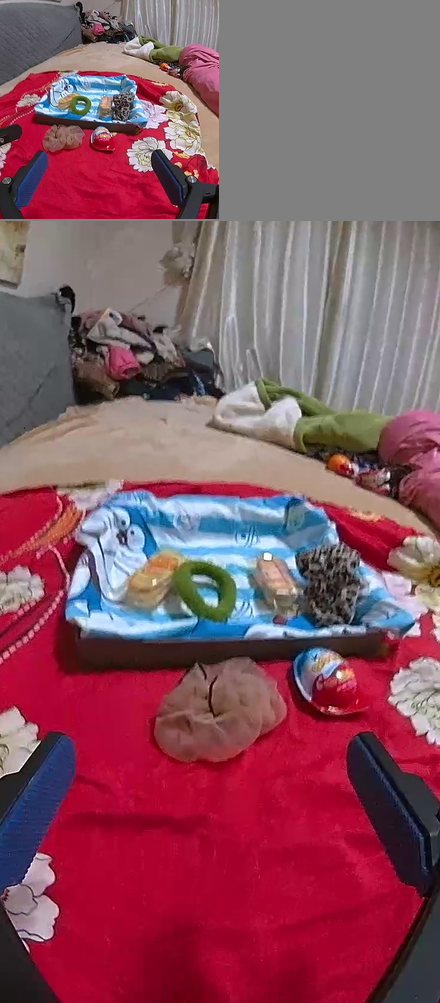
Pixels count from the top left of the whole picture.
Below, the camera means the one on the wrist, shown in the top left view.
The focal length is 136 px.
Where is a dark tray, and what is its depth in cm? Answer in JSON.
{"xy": [79, 123], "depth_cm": 37.4}
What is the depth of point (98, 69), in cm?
76.9
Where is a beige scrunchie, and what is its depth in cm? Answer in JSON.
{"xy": [63, 136], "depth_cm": 29.9}
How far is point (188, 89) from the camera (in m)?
0.607
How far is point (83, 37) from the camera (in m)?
1.707
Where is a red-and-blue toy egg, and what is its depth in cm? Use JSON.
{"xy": [103, 137], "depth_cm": 30.9}
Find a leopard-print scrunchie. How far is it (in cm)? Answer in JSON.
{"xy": [122, 105], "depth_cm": 38.5}
